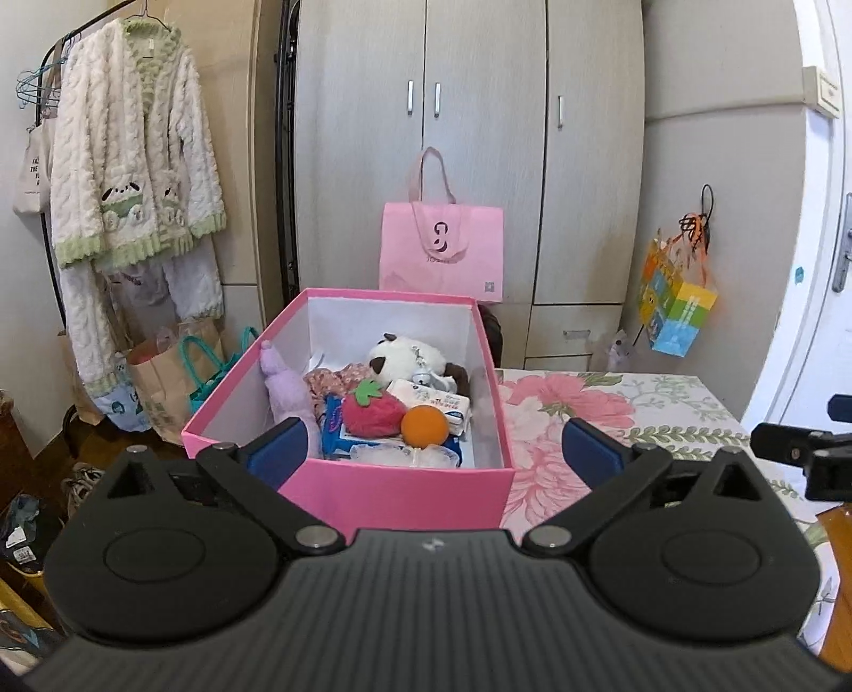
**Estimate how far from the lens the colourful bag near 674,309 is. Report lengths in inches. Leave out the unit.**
31.5

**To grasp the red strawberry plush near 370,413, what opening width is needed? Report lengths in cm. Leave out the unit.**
5.7

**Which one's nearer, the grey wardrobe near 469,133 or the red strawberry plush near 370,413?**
red strawberry plush

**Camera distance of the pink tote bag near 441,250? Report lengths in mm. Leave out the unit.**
999

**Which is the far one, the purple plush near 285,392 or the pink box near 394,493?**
purple plush

